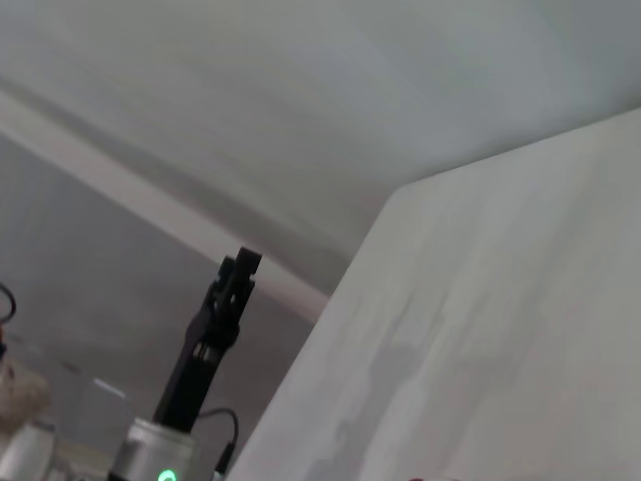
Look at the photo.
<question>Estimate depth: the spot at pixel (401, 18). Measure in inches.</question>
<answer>21.7 inches</answer>
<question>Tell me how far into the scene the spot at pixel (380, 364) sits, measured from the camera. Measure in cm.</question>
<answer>59.6 centimetres</answer>
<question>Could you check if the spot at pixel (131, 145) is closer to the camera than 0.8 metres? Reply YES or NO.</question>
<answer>NO</answer>
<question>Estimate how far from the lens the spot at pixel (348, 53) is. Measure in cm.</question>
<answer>64.2 centimetres</answer>
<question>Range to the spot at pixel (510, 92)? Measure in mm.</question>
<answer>565 millimetres</answer>
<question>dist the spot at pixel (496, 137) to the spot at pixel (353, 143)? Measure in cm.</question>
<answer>22.9 centimetres</answer>
